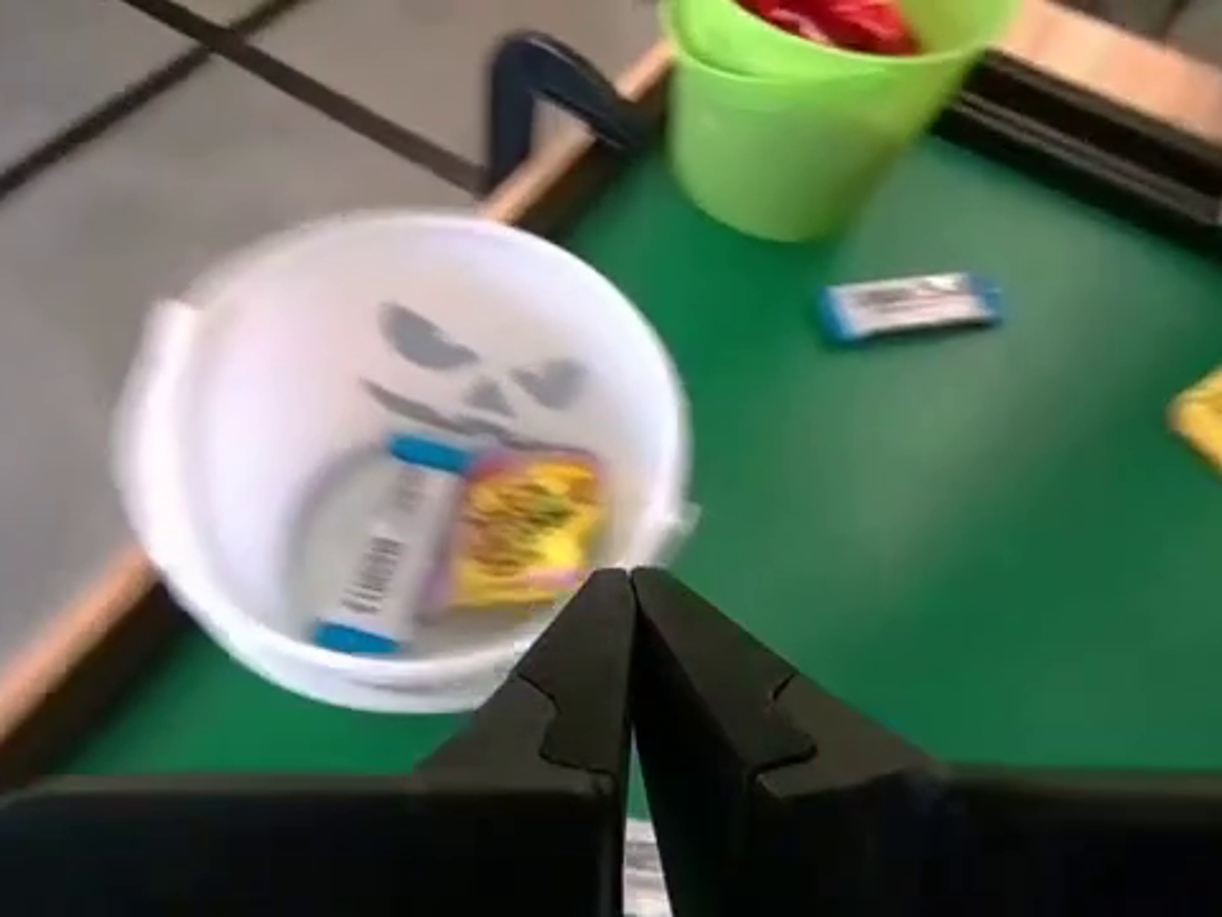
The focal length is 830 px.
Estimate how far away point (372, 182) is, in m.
1.60
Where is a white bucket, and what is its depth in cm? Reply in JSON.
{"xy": [411, 322], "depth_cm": 28.5}
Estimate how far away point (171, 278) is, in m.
1.46
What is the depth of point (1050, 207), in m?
0.45
